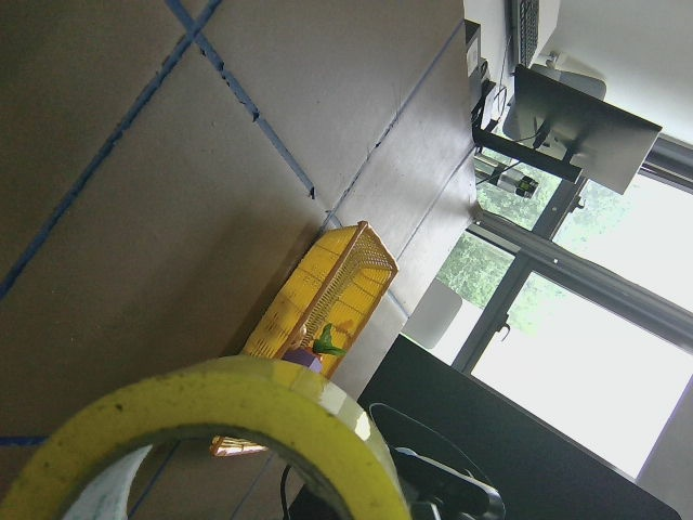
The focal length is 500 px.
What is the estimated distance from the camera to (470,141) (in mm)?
1194

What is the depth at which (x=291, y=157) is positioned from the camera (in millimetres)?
629

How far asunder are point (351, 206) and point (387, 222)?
18.5cm

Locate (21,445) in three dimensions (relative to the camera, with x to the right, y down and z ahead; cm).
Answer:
(-32.0, 18.0, 49.2)

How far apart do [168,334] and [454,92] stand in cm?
68.8

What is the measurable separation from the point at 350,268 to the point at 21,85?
25.79 inches

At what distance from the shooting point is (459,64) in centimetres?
91.6

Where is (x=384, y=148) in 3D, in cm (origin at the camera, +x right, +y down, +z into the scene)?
(6.3, -18.9, 83.3)

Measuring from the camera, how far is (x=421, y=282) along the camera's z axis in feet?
4.75

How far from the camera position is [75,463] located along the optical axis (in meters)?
0.12

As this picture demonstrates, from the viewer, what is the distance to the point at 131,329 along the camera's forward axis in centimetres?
54.0

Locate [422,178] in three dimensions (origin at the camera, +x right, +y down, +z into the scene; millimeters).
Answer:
(157, -176, 1044)

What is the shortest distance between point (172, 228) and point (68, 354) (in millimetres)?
156

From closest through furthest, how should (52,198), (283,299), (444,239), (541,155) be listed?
1. (52,198)
2. (283,299)
3. (541,155)
4. (444,239)

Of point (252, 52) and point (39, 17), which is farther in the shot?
point (252, 52)

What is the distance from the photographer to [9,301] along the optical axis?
1.329ft

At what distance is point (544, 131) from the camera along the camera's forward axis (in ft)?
4.25

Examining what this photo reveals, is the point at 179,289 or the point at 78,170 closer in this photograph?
the point at 78,170

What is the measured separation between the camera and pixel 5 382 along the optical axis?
440mm

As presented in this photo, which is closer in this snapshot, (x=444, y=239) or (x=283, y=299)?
(x=283, y=299)

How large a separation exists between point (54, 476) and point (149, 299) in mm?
450

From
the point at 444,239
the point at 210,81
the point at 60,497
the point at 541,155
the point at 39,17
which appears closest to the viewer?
the point at 60,497

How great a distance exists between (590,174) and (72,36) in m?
1.34
